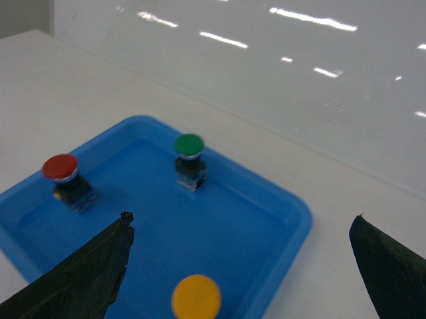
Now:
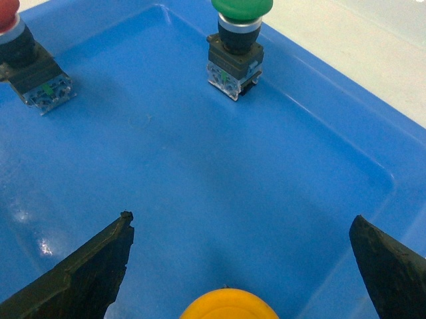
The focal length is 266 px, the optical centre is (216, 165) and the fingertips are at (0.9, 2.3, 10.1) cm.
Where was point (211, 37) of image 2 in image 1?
[176, 160]
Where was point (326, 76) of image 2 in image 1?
[241, 171]
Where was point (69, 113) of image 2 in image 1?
[95, 211]
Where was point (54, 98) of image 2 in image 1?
[86, 204]
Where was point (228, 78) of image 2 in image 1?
[188, 180]
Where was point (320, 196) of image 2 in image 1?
[247, 238]
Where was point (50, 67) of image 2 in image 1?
[87, 187]
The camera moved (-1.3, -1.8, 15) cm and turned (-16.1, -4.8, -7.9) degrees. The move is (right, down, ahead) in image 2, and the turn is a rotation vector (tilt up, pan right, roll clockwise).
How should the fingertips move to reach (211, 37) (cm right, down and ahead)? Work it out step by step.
In image 1: (176, 160)
Lens distortion: small
With the camera's turn undone = (176, 160) rotated by (16.1, 4.8, 7.9) degrees = (204, 79)
Parallax in y = 79 − 37 = 42 px
Pixels from centre = 79 − 165 = -86 px
Depth = (focal length × move down − pixels from centre × move ahead) / parallax = (266 × (-1.8) − (-86) × 15) / 42 = (-478.8 − (-1290)) / 42 = 811.2 / 42 = 19.3 cm
Right of the camera = (x − centre x) × depth / focal length = (211 − 216) × 19.3 / 266 = -0.4 cm
Down from the camera = (y − centre y) × depth / focal length = (37 − 165) × 19.3 / 266 = -9.3 cm
From the fingertips = (right, down, depth) − fingertips = (-0.4, -9.3, 19.3) − (0.9, 2.3, 10.1) = (-1.3, -11.6, 9.2) cm
Would the fingertips close on that exact spot? no
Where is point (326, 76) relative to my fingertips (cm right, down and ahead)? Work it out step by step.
In image 1: (241, 171)
Lens distortion: small
With the camera's turn undone = (241, 171) rotated by (16.1, 4.8, 7.9) degrees = (269, 100)
Parallax in x = 269 − 326 = -57 px
Pixels from centre = 269 − 216 = 53 px
Depth = (focal length × move right − pixels from centre × move ahead) / parallax = (266 × (-1.3) − 53 × 15) / (-57) = (-345.8 − 795) / (-57) = -1140.8 / (-57) = 20.0 cm
Right of the camera ≈ 8.4 cm
Down from the camera ≈ -6.8 cm
From the fingertips = (right, down, depth) − fingertips = (8.4, -6.8, 20.0) − (0.9, 2.3, 10.1) = (7.5, -9.1, 9.9) cm
Would the fingertips close on that exact spot? no
